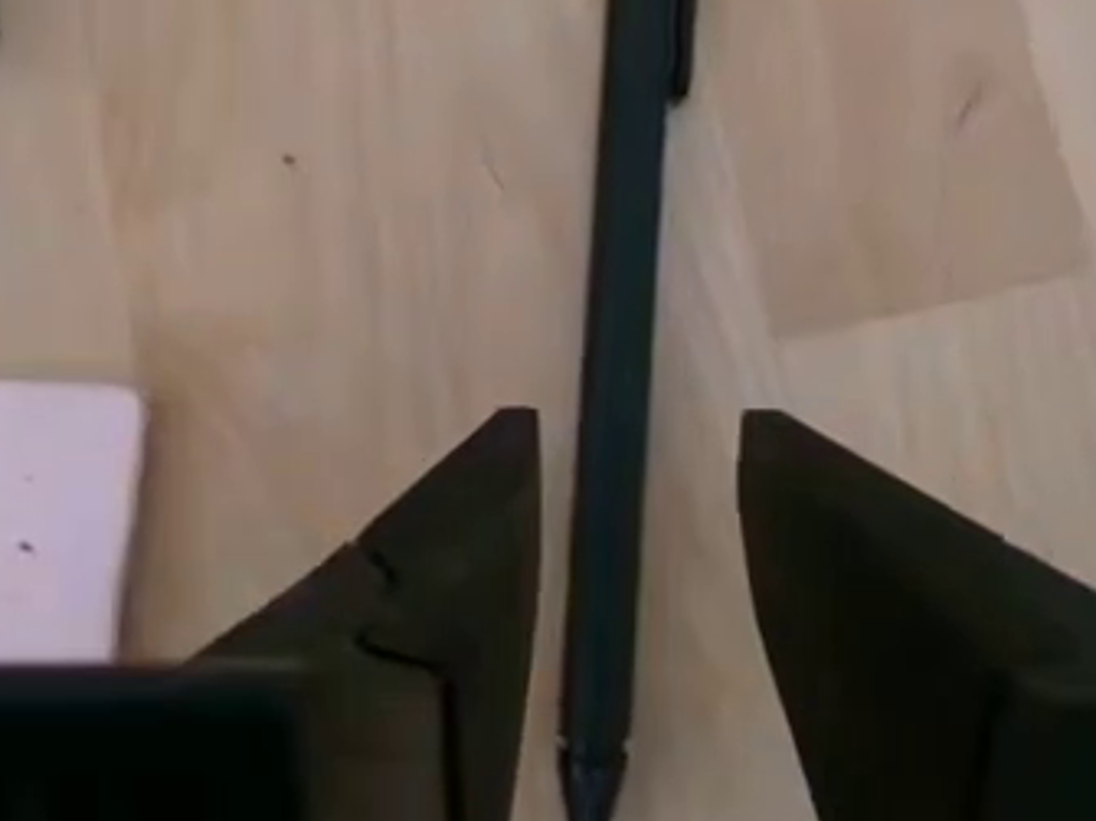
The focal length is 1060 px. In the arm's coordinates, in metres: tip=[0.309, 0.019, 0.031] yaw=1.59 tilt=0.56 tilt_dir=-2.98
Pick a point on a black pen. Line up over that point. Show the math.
Black pen: at (616, 299)
Going straight down, the gripper lands at: (635, 456)
Error right in the picture ≈ -0.003 m
Error up in the picture ≈ 0.021 m
Picture right, in the arm's axes = (cos(yaw), sin(yaw)) = (cos(1.59), sin(1.59)) = (-0.019, 1.000)
Picture up, in the arm's axes = (-sin(yaw), cos(yaw)) = (-1.000, -0.019)
Move = error right * picture right + error up * picture up = -0.003 * (-0.019, 1.000) + 0.021 * (-1.000, -0.019) = (-0.021, -0.003) m
New position = tip + move = (0.309, 0.019) + (-0.021, -0.003) = (0.288, 0.016) m
Length of the move = sqrt((-0.021)^2 + (-0.003)^2) = 0.021 m
Lined up before the move (within 0.02 m)? 0.021 >= 0.02, so no
